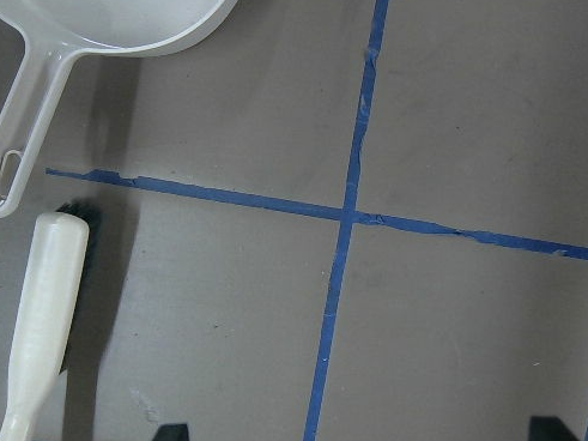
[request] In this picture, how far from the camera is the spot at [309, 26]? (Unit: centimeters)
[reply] 45.0 cm.
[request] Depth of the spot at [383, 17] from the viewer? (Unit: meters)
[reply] 0.447 m.
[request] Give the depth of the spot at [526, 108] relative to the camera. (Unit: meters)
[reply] 0.447 m.
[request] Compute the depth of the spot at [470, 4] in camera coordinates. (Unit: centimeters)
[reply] 44.3 cm.
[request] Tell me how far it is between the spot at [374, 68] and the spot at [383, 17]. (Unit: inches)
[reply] 1.6 in.
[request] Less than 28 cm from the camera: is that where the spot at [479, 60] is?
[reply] Nope.
